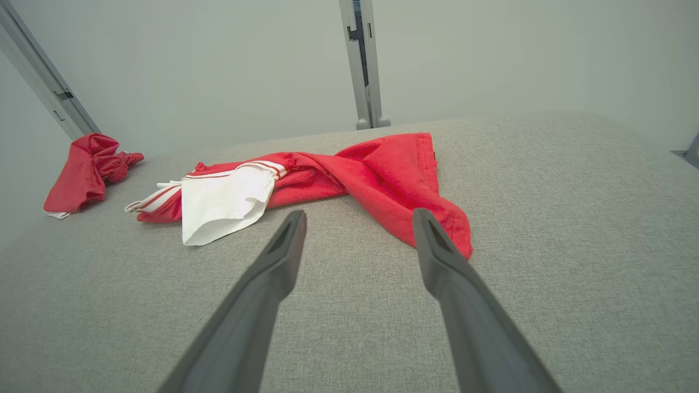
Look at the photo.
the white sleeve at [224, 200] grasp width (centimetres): 11.5
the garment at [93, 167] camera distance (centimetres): 46.6
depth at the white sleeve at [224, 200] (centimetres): 33.7
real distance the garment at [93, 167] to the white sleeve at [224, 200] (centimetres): 33.2
